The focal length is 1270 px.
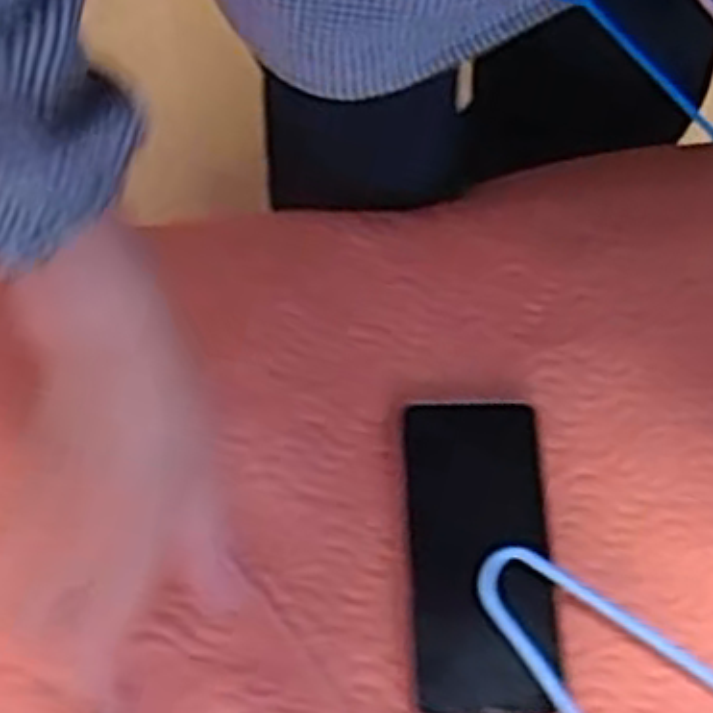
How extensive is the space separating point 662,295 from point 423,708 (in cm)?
27.3

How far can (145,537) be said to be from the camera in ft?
1.490

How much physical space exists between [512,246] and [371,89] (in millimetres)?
123

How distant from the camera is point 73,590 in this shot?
1.500 ft

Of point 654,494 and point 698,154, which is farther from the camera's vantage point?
point 698,154

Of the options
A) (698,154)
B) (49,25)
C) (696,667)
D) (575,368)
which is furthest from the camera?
(698,154)

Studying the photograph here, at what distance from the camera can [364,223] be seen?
73.8 centimetres

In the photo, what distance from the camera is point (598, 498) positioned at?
64.9cm

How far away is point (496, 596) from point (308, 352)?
16.5 centimetres

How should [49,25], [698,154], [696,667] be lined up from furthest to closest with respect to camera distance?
[698,154], [696,667], [49,25]

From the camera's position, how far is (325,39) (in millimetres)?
645

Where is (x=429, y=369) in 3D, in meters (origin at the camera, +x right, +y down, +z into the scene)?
(0.039, 0.007, 0.681)

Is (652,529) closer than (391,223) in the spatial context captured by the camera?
Yes

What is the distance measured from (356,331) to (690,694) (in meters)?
0.250

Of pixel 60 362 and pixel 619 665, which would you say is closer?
pixel 60 362

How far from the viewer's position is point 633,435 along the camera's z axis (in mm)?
665

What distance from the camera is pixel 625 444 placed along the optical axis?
26.11 inches

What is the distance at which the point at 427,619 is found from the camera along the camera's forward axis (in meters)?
0.612

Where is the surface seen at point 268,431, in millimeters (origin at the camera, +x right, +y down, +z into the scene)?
(-45, 38, 659)

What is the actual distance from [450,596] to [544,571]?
4.7 cm

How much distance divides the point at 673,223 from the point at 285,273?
9.49 inches

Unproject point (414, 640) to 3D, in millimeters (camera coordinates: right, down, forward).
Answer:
(28, 135, 613)

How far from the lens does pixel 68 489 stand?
1.489ft
